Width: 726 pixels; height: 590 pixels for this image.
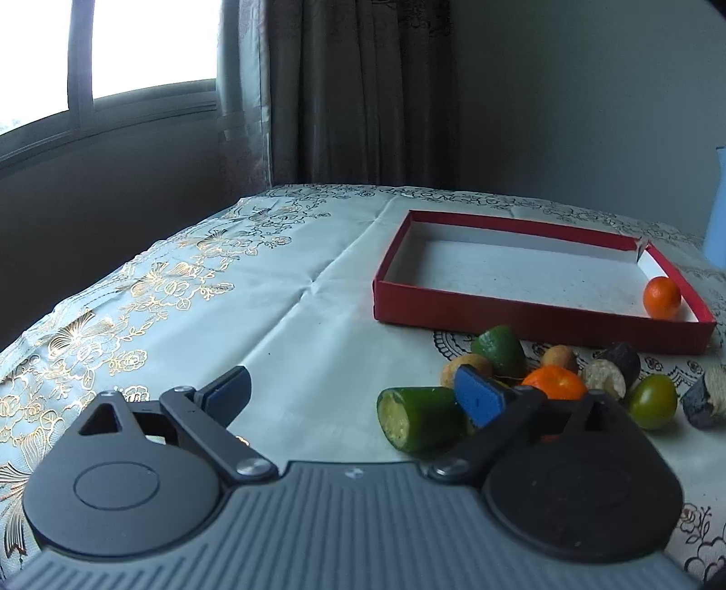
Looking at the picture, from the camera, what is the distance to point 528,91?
3.144 ft

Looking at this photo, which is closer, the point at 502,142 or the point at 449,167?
the point at 502,142

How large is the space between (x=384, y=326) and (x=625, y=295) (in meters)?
0.26

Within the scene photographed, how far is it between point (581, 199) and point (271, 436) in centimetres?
125.8

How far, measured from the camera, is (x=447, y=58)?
1075 mm

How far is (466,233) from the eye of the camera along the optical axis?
15.04 inches

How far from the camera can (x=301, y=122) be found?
2.424 ft

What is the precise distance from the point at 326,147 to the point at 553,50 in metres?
0.92

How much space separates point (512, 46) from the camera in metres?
0.92

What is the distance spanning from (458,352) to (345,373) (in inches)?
3.12

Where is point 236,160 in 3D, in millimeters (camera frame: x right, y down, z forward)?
(-291, -313, 755)

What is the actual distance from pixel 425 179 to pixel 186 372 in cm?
116.8

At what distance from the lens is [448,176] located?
1.30 metres

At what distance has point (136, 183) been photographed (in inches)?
26.48

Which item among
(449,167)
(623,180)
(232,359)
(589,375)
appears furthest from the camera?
(449,167)

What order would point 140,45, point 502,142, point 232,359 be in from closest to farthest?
point 232,359
point 140,45
point 502,142

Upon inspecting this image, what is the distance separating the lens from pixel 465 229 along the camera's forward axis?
1.250 ft

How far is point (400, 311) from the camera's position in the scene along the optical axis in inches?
9.61

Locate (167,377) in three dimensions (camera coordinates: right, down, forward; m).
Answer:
(-0.129, 0.062, 0.202)

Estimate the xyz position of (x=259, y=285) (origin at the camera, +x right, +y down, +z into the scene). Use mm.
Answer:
(-91, -2, 315)

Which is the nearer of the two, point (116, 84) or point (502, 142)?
point (116, 84)

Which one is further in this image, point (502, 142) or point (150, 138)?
point (502, 142)

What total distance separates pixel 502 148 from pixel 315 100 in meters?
0.78
